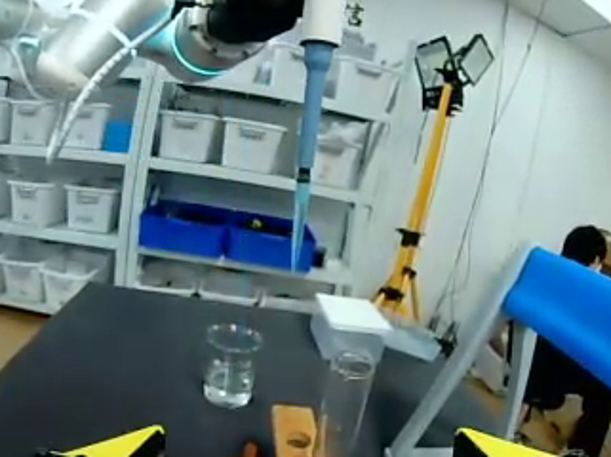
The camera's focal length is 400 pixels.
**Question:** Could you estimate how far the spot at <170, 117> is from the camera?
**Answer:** 177.9 centimeters

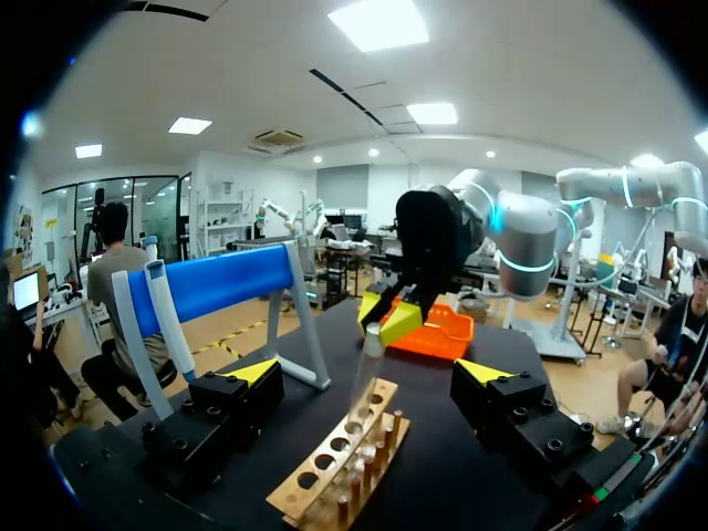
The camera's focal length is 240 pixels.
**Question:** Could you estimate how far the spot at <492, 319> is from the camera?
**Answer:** 246.5 centimeters

